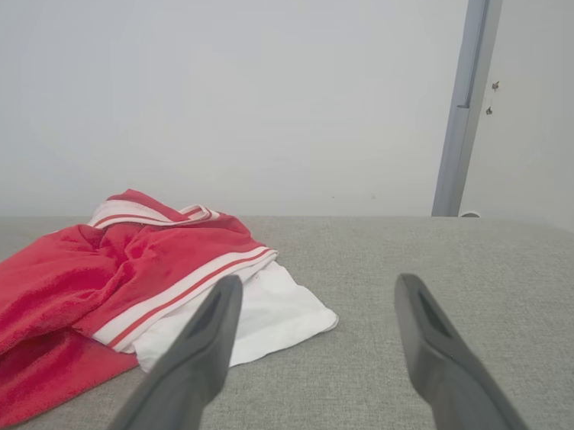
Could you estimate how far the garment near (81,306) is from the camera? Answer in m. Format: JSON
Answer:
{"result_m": 0.243}
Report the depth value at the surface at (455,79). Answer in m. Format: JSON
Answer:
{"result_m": 0.514}
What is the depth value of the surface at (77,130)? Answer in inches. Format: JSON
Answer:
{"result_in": 21.4}
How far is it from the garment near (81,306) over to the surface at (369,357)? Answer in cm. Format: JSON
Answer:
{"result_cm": 18.7}
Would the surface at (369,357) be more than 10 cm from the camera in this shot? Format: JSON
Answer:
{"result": true}
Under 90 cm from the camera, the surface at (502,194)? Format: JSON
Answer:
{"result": true}
